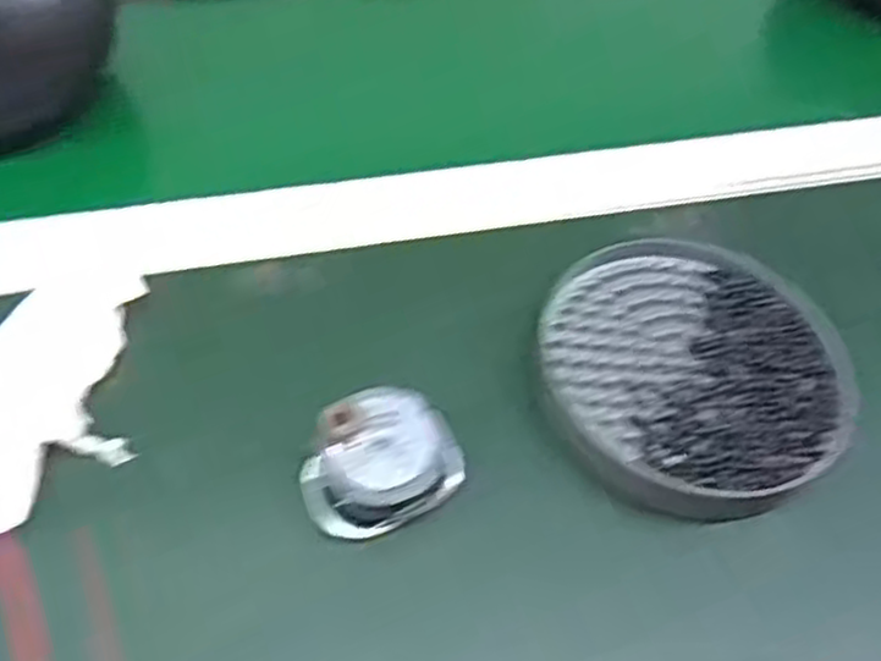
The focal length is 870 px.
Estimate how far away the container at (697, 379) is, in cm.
33.7
